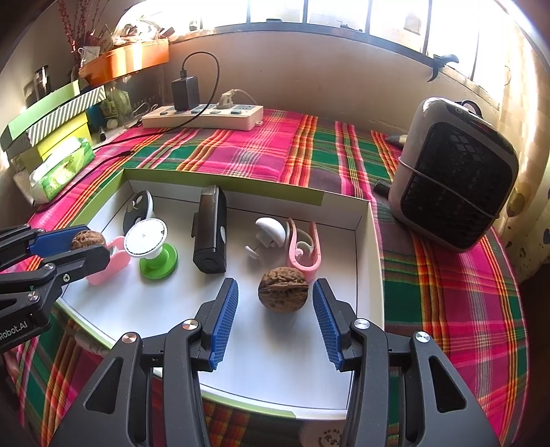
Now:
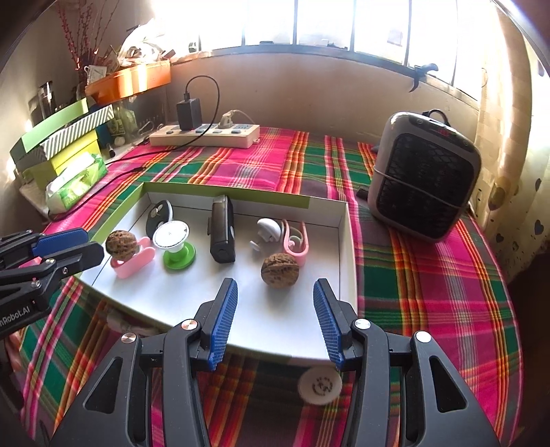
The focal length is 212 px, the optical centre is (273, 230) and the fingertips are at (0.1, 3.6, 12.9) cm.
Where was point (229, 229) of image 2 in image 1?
[218, 231]
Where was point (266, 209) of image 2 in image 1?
[267, 204]
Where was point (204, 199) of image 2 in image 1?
[192, 190]
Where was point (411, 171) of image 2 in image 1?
[444, 168]
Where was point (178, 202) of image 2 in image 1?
[162, 192]
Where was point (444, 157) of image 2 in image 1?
[482, 156]
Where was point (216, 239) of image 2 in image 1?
[201, 245]
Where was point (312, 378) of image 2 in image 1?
[318, 432]
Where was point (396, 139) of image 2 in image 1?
[431, 128]
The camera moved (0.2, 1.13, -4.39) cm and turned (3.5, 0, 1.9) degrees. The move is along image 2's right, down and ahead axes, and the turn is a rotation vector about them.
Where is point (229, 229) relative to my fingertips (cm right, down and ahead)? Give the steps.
In image 1: (218, 231)
Lens distortion: small
With the camera's turn undone = (218, 231) rotated by (-3.5, 0, -1.9) degrees = (218, 246)
Shift in y = 246 - 229 = 17 px
Pixels from centre = 246 - 230 = 16 px
Depth = (focal length × move down - pixels from centre × move ahead) / shift = (212 × 1.13 - 16 × (-4.39)) / 17 = (239.56 - (-70.24)) / 17 = 309.8 / 17 = 18.2 cm
Right of the camera = (x - centre x) × depth / focal length = (229 - 273) × 18.2 / 212 = -3.8 cm
Down from the camera = (y - centre y) × depth / focal length = (229 - 230) × 18.2 / 212 = -0.1 cm
From the fingertips = (right, down, depth) - fingertips = (-3.8, -0.1, 18.2) - (0.1, 3.6, 12.9) = (-3.9, -3.7, 5.3) cm
Between the fingers? no
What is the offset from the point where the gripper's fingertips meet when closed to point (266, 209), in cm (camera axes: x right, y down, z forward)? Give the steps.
In image 1: (267, 204)
Lens distortion: small
With the camera's turn undone = (267, 204) rotated by (-3.5, 0, -1.9) degrees = (266, 217)
Shift in y = 217 - 209 = 8 px, too small to triangulate
Depth ≈ 21.8 cm
Right of the camera = (x - centre x) × depth / focal length = (266 - 273) × 21.8 / 212 = -0.7 cm
Down from the camera = (y - centre y) × depth / focal length = (209 - 230) × 21.8 / 212 = -2.2 cm
From the fingertips = (right, down, depth) - fingertips = (-0.7, -2.2, 21.8) - (0.1, 3.6, 12.9) = (-0.8, -5.8, 8.9) cm
Between the fingers? no
